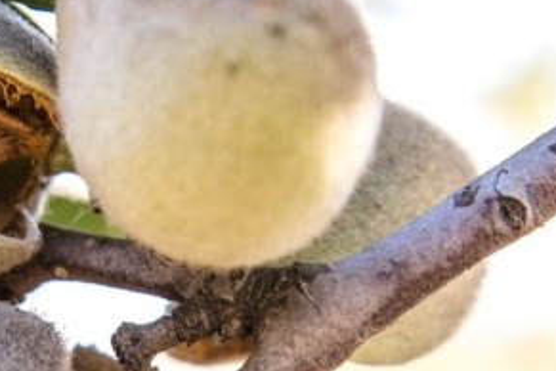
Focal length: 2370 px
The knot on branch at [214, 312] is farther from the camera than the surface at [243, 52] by 3.4 cm.
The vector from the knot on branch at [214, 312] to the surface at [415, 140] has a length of 4.0 cm.
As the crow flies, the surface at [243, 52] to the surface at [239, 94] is 0.4 cm.
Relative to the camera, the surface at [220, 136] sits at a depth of 19.7 cm.
